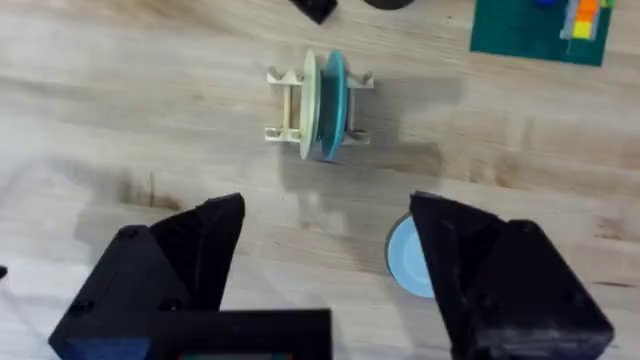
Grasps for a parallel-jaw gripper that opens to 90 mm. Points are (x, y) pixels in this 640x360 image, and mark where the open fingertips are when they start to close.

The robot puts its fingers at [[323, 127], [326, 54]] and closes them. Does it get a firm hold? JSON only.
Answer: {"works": false, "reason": "too_narrow"}

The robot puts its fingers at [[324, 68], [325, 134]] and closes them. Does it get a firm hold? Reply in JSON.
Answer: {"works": false, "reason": "too_narrow"}

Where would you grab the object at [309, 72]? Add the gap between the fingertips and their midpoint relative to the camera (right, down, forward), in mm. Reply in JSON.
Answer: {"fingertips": [[294, 105], [354, 106]], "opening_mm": 59, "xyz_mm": [1, -68, 362]}

